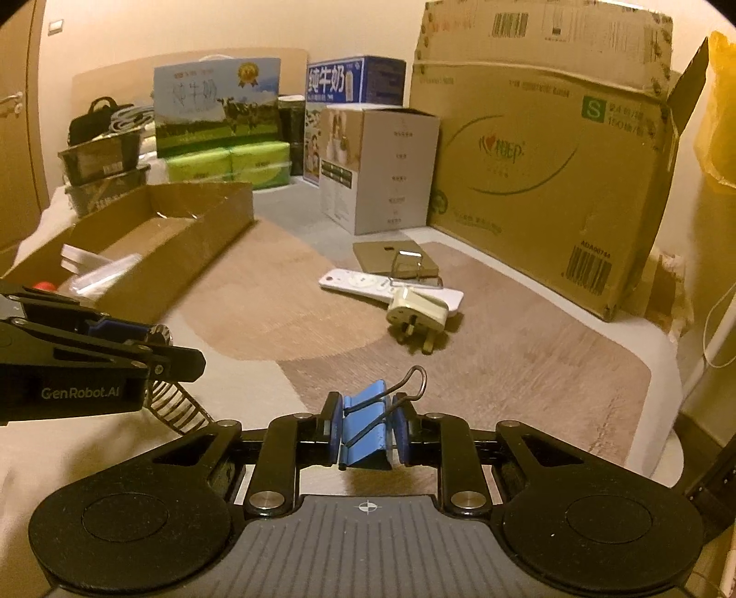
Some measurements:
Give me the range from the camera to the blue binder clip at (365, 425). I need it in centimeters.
Close to 12.2 cm.
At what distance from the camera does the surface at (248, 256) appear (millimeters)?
The surface at (248, 256) sits about 411 mm away.
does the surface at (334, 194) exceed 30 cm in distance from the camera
yes
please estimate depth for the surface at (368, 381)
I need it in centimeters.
That's 25.9 cm.
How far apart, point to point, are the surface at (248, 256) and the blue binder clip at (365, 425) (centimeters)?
About 34.6 cm.
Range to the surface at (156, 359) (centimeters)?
Its depth is about 13.5 cm.
